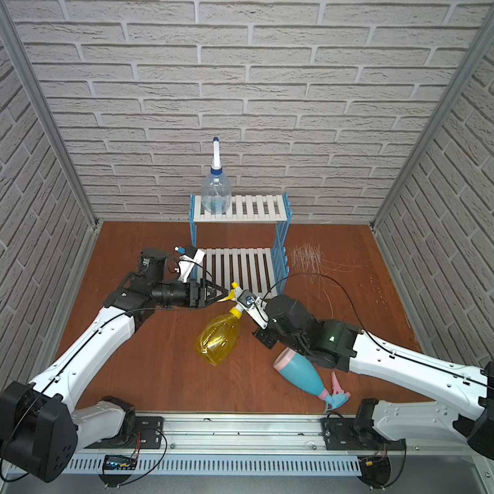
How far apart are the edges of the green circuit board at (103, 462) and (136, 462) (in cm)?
8.6
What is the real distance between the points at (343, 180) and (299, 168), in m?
0.184
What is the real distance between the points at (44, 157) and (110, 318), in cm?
67.6
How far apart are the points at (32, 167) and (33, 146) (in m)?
0.065
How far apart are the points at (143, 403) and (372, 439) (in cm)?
56.0
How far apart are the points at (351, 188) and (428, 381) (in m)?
0.845
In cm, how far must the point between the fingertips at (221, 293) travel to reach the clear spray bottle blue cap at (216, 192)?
31.8
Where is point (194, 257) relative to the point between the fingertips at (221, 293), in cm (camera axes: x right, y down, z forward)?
-6.4, -9.1, -2.9
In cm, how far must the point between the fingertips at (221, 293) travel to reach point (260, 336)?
14.2
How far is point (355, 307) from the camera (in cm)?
99.5
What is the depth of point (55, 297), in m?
1.010
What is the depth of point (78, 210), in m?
1.164
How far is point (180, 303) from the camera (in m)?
0.677
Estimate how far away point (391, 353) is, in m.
0.490
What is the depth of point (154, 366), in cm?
86.4
